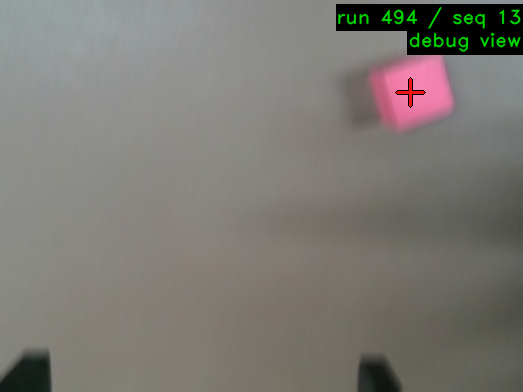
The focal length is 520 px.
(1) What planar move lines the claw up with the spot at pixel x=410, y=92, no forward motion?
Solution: right 181 millimeters, up 129 millimeters
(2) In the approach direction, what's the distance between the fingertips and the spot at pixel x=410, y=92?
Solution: 366 millimeters
